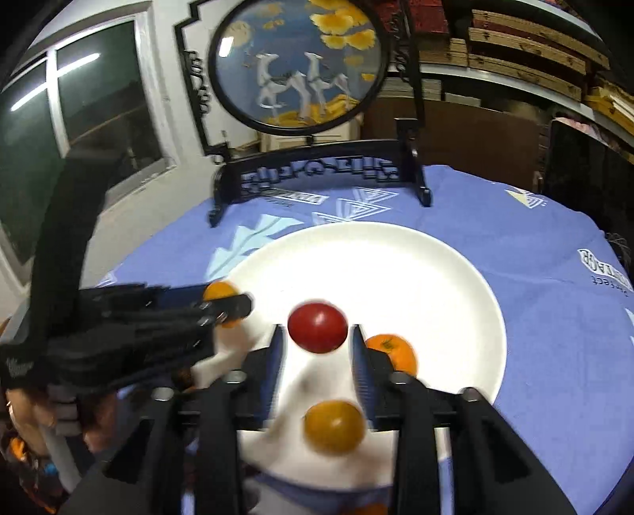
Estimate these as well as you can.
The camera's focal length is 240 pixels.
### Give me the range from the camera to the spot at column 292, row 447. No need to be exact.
About 13cm.

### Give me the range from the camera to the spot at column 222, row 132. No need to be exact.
About 116cm.

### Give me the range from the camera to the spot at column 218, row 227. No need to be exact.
About 40cm.

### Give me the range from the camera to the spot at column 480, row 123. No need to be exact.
About 68cm.

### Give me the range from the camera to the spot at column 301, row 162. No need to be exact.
About 40cm.

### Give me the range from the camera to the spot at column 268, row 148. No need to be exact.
About 132cm.

